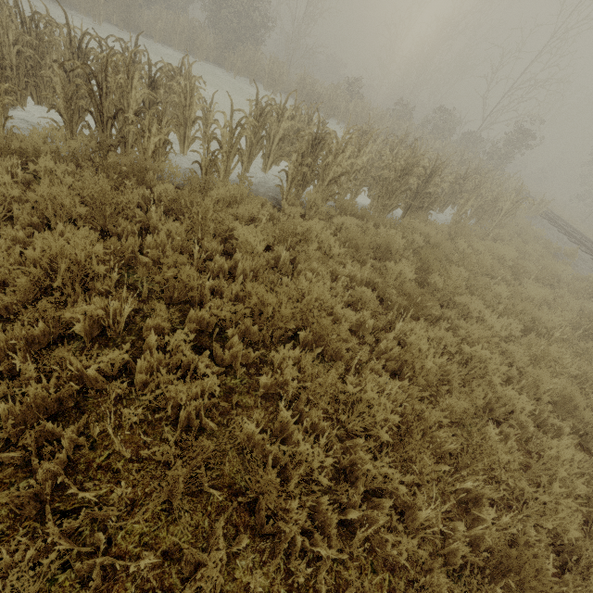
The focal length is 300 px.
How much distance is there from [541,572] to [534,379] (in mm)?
2663

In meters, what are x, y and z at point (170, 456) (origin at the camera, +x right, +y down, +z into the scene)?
(-0.97, 1.23, 2.29)

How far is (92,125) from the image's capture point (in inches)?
272

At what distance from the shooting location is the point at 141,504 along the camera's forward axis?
2.23 metres

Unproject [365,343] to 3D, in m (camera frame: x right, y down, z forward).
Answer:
(1.04, 0.71, 4.48)

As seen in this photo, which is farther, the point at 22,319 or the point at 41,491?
the point at 22,319

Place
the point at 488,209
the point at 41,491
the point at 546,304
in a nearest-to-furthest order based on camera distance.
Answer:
the point at 41,491 < the point at 546,304 < the point at 488,209

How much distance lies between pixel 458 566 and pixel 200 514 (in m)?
2.19

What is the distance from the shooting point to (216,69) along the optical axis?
62.1 ft

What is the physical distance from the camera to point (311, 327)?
3.75 m

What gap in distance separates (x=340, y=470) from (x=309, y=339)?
1.50 m

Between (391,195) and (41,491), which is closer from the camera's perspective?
(41,491)

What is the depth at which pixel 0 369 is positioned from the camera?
7.69 ft

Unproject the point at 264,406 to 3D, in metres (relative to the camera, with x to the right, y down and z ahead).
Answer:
(-0.34, 1.17, 3.16)

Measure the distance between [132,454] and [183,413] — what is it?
19.2 inches

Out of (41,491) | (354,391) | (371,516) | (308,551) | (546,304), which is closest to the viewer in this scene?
(41,491)

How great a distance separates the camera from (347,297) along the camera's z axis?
5.17 metres

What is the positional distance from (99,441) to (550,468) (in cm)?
469

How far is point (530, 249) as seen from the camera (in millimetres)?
10203

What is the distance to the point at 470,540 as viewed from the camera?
9.14ft

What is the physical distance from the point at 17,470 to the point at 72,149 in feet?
15.4

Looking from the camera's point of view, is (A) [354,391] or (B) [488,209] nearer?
(A) [354,391]

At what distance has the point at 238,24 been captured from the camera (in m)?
19.3
